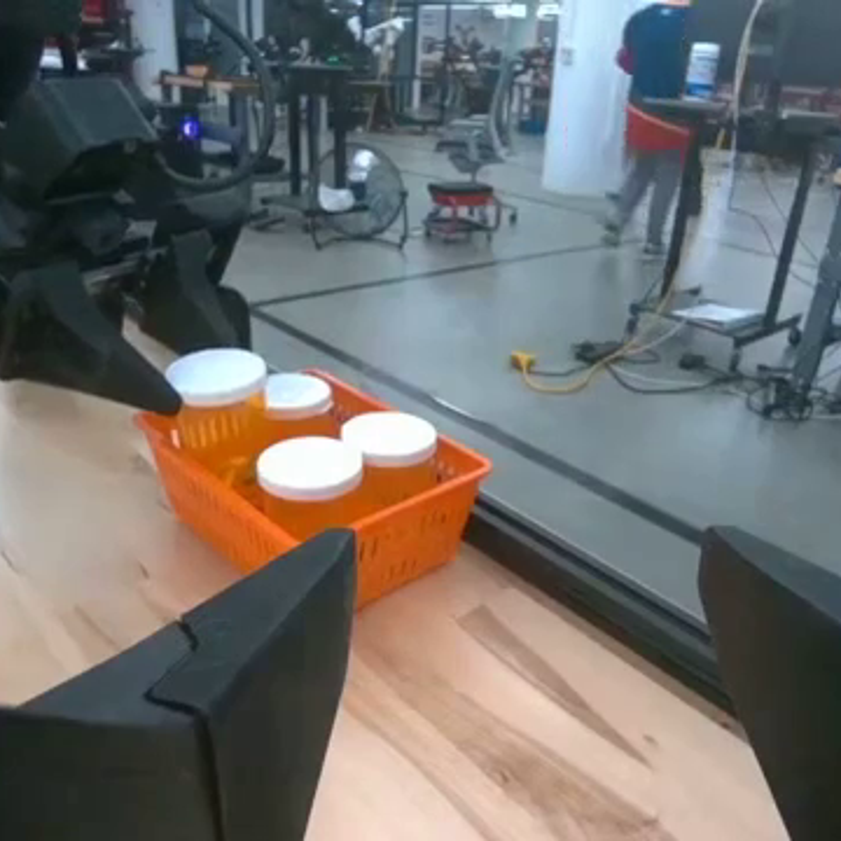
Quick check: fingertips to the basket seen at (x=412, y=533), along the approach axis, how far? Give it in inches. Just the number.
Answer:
8.1
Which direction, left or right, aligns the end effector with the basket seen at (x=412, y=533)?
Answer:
left
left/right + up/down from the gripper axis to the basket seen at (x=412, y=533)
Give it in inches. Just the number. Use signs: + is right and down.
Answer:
(-1.2, 4.3)
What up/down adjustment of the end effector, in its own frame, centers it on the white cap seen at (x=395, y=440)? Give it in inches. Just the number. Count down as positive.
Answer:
3.0
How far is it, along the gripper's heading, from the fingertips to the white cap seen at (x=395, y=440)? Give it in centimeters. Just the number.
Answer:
23.8
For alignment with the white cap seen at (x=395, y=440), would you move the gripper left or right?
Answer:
left
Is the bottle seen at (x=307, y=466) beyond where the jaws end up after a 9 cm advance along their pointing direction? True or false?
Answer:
True
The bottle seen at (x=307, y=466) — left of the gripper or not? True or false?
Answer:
True
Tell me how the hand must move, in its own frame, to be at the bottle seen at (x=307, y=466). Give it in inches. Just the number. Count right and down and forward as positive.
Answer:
(-3.0, 3.0, 8.1)
